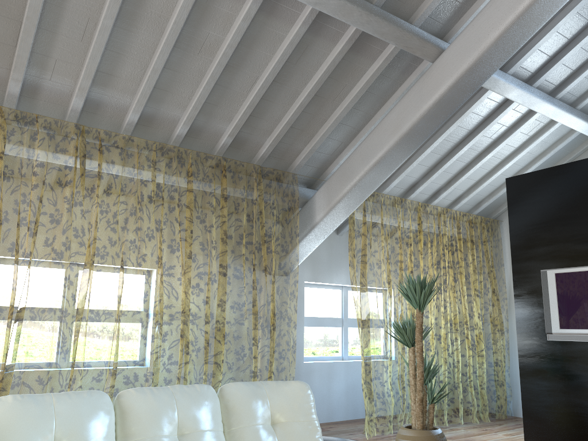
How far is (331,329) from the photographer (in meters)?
6.34

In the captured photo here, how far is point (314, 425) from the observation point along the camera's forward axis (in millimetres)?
2436

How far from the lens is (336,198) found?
4892mm

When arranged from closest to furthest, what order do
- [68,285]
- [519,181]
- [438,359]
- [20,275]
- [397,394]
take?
[519,181] < [68,285] < [20,275] < [397,394] < [438,359]

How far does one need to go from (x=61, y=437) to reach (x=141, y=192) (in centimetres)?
832

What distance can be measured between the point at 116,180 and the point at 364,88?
6.56 metres

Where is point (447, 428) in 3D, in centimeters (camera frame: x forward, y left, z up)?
(568, -171, -232)

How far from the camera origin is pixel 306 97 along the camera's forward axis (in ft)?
14.4

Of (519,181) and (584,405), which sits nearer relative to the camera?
(584,405)

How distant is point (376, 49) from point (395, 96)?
1.93ft

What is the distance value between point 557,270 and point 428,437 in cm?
193

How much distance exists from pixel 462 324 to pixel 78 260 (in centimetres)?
921

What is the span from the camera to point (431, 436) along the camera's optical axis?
402 cm

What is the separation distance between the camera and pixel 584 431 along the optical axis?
14.1 feet

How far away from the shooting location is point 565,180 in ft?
15.5

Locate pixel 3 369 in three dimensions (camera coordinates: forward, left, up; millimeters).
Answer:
(11283, 6444, -3302)

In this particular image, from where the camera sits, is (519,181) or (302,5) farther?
(519,181)

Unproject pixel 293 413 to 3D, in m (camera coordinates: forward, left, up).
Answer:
(2.43, 0.00, -0.92)

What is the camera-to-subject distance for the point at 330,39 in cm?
402

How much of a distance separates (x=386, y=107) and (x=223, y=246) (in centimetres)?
1017

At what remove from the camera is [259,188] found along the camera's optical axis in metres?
15.6

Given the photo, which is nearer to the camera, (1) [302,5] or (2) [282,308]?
(1) [302,5]

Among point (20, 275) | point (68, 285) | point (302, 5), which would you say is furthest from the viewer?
point (20, 275)
